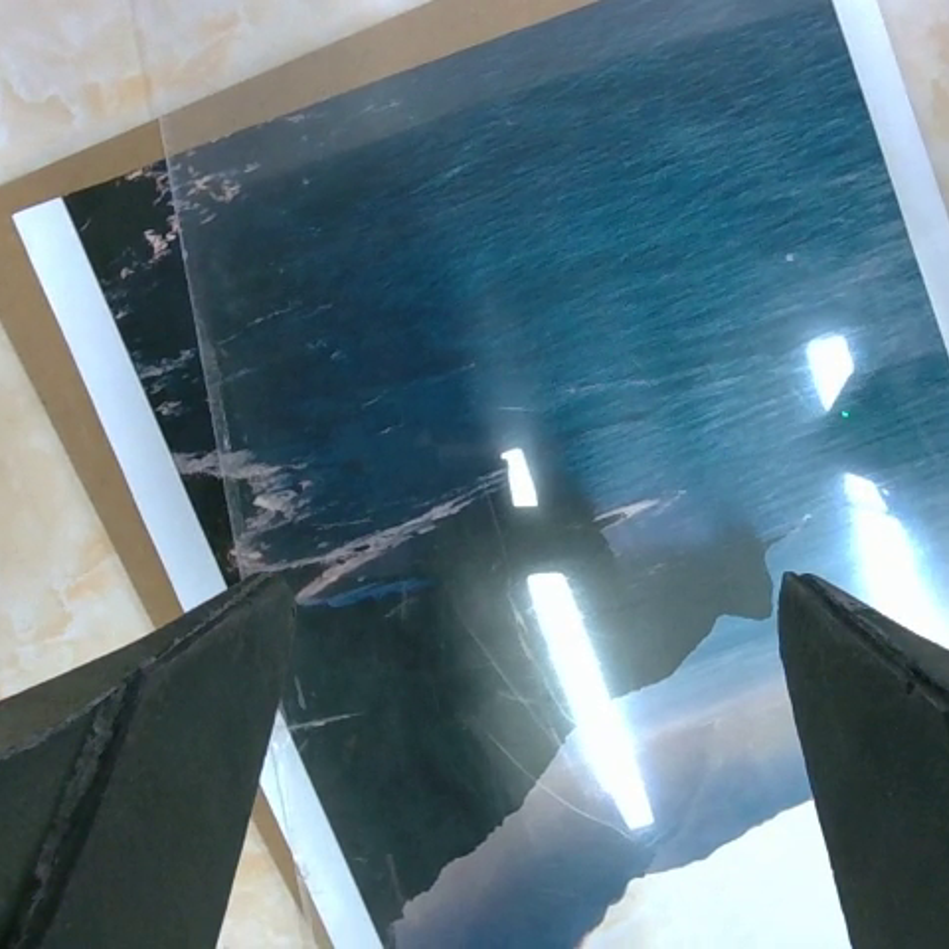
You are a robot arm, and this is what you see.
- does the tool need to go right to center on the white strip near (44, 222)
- no
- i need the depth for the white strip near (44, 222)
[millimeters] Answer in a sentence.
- Along the camera's viewing axis, the white strip near (44, 222) is 277 mm out.
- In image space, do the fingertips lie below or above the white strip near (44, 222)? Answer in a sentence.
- The fingertips appear below the white strip near (44, 222) in the image.
